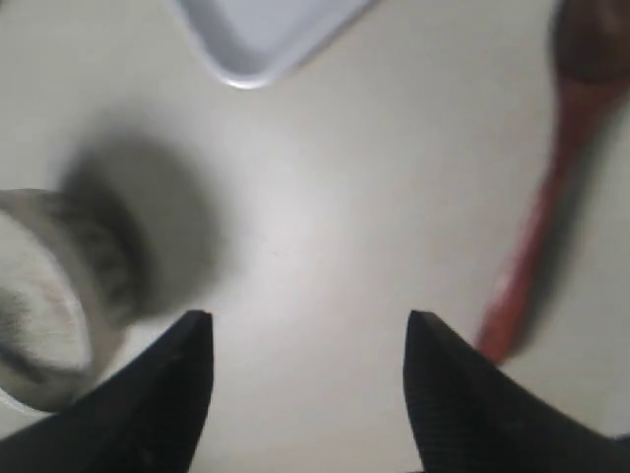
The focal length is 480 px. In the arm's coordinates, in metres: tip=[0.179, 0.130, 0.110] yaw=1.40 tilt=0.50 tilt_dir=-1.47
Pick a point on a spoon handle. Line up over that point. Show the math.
Spoon handle: at (585, 103)
Going straight down, the gripper lands at: (437, 180)
Offset right in the picture: about 0.046 m
Offset up in the picture: about 0.043 m
Picture right, in the arm's axes = (cos(yaw), sin(yaw)) = (cos(1.40), sin(1.40)) = (0.170, 0.985)
Picture up, in the arm's axes = (-sin(yaw), cos(yaw)) = (-0.985, 0.170)
Move = offset right * picture right + offset up * picture up = 0.046 * (0.170, 0.985) + 0.043 * (-0.985, 0.170) = (-0.035, 0.053) m
Goal = tip + move = (0.179, 0.130) + (-0.035, 0.053) = (0.144, 0.183) m
Length of the move = sqrt((-0.035)^2 + 0.053^2) = 0.064 m
Lined up before the move (within 0.02 m)? 0.064 >= 0.02, so no
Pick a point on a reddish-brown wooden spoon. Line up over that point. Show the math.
Reddish-brown wooden spoon: at (592, 33)
Going straight down, the gripper lands at: (437, 180)
Offset right in the picture: about 0.043 m
Offset up in the picture: about 0.064 m
Picture right, in the arm's axes = (cos(yaw), sin(yaw)) = (cos(1.40), sin(1.40)) = (0.170, 0.985)
Picture up, in the arm's axes = (-sin(yaw), cos(yaw)) = (-0.985, 0.170)
Move = offset right * picture right + offset up * picture up = 0.043 * (0.170, 0.985) + 0.064 * (-0.985, 0.170) = (-0.056, 0.053) m
Goal = tip + move = (0.179, 0.130) + (-0.056, 0.053) = (0.123, 0.183) m
Length of the move = sqrt((-0.056)^2 + 0.053^2) = 0.077 m
Lined up before the move (within 0.02 m)? 0.077 >= 0.02, so no
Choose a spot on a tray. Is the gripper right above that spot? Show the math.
Tray: at (254, 39)
Going straight down, the gripper lands at: (437, 180)
Offset right in the picture: about -0.097 m
Offset up in the picture: about 0.049 m
Picture right, in the arm's axes = (cos(yaw), sin(yaw)) = (cos(1.40), sin(1.40)) = (0.170, 0.985)
Picture up, in the arm's axes = (-sin(yaw), cos(yaw)) = (-0.985, 0.170)
Move = offset right * picture right + offset up * picture up = -0.097 * (0.170, 0.985) + 0.049 * (-0.985, 0.170) = (-0.065, -0.087) m
Goal = tip + move = (0.179, 0.130) + (-0.065, -0.087) = (0.114, 0.043) m
Length of the move = sqrt((-0.065)^2 + (-0.087)^2) = 0.109 m
Lined up (within 0.02 m)? 0.109 >= 0.02, so no
